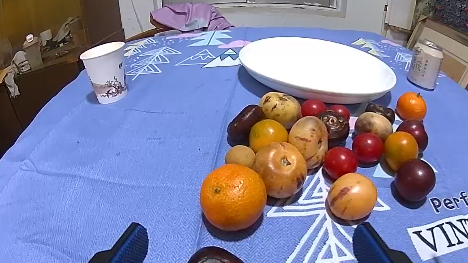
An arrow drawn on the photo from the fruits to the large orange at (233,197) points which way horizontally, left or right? Left.
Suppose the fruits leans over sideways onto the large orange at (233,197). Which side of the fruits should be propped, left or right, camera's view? Left.
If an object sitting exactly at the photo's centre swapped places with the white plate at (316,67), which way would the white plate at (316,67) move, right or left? Left.
